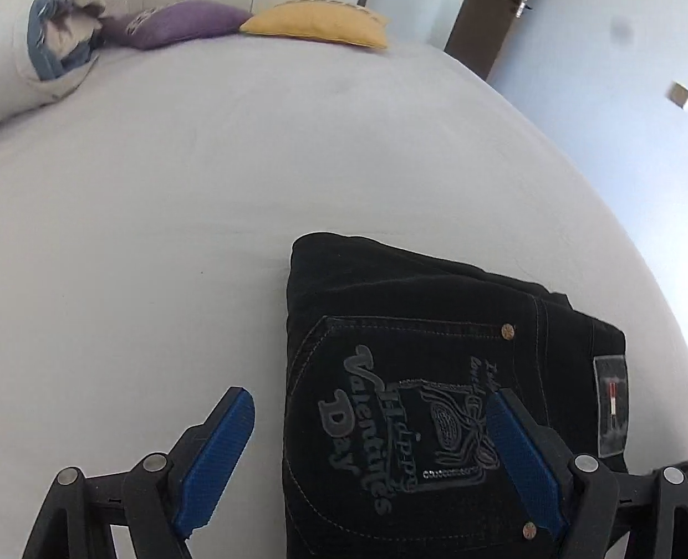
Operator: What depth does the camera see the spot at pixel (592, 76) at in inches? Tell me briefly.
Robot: About 40.2 inches.
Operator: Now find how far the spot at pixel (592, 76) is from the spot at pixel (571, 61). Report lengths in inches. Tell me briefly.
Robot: That's roughly 6.7 inches.
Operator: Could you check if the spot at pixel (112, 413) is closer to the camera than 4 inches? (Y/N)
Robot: N.
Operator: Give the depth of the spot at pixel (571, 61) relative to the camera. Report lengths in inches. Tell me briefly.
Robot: It's roughly 44.0 inches from the lens.
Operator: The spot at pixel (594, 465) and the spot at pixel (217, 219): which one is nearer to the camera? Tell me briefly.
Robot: The spot at pixel (594, 465) is closest.
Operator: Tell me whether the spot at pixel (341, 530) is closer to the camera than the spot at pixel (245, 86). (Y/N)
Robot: Y.
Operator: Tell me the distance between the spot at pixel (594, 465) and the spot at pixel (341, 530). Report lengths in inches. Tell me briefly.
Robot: approx 4.8 inches
